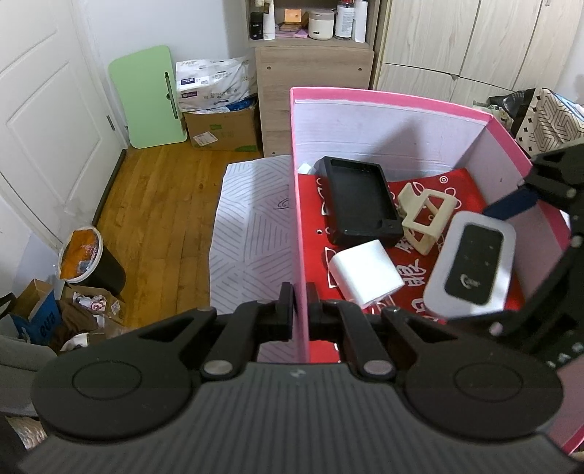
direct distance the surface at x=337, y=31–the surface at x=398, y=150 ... 35.9 inches
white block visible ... YES
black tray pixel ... x=360, y=199
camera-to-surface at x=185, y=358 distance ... 2.5 inches
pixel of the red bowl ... red bowl not found
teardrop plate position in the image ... no teardrop plate in this image
